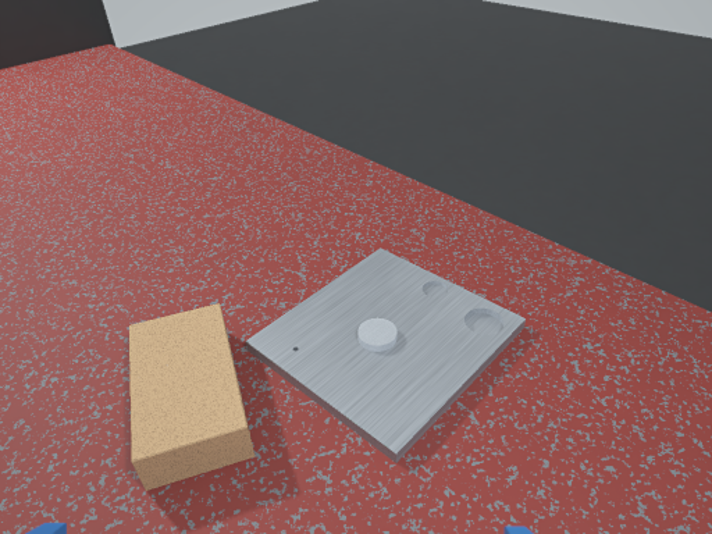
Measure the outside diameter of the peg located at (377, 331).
3.2 cm.
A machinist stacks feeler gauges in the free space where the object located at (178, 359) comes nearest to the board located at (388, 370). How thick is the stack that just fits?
1.3 cm.
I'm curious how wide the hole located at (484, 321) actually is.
3.2 cm.
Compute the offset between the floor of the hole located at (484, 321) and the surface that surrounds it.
0.6 cm.
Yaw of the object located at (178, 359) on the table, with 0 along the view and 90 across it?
17 deg.
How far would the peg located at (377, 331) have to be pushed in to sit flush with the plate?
0.7 cm.
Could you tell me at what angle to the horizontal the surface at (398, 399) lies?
0 deg.
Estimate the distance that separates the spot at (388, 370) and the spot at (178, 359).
15.7 cm.
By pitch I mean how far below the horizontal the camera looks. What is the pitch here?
37 deg.
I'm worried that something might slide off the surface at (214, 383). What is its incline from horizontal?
0 deg.
